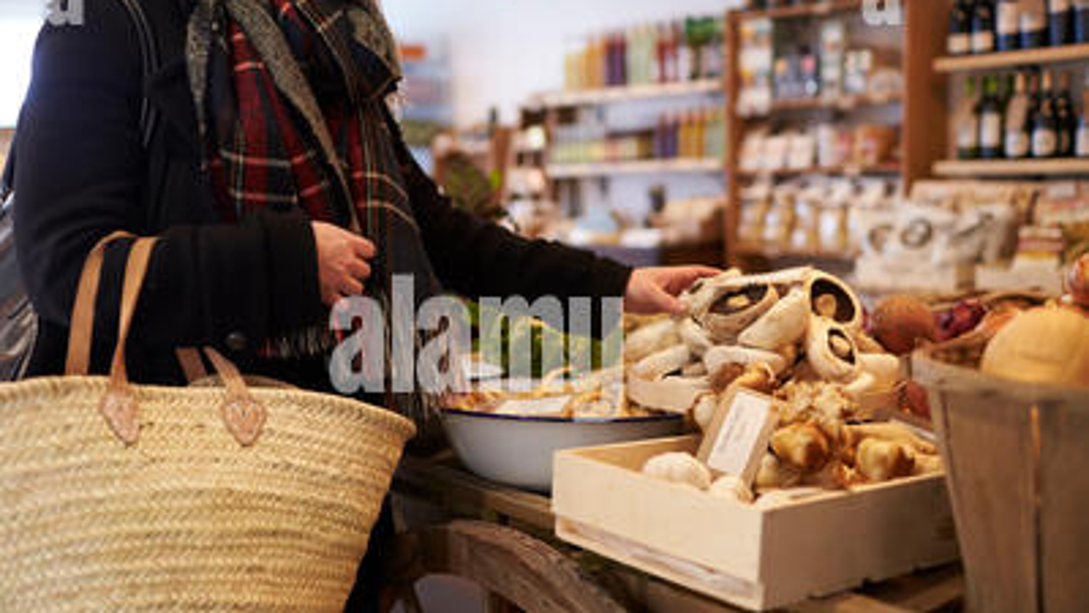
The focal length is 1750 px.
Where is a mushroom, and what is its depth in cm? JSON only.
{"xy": [741, 358], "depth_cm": 197.8}
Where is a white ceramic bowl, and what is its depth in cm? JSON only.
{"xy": [540, 442], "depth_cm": 208.0}
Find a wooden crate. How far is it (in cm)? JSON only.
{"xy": [747, 529], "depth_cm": 168.3}
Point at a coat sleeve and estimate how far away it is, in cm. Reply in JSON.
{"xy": [110, 200], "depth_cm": 197.0}
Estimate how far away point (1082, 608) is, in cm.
159.4
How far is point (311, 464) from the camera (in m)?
1.889
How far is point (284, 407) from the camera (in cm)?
186.5
